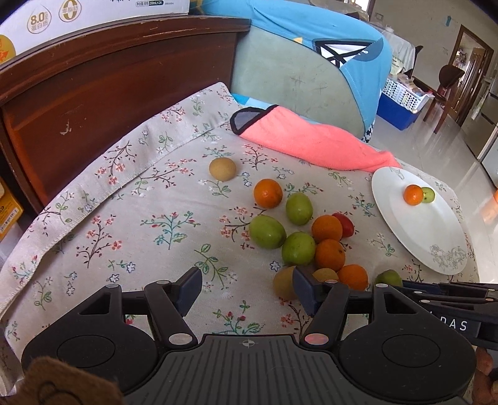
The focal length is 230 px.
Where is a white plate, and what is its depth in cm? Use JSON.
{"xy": [429, 230], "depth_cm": 26.9}
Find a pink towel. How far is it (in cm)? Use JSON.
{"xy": [329, 146], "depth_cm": 32.0}
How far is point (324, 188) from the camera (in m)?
0.289
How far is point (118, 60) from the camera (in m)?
0.190
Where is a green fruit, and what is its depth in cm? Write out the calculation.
Position in the image: (298, 206)
Endpoints: (299, 192), (299, 225)
Apparent size = 225 - 192 = 33 px
Actual size ~ 3.4 cm
Distance = focal length * actual size / apparent size = 230 * 3.4 / 33 = 23.7 cm
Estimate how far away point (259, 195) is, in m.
0.234
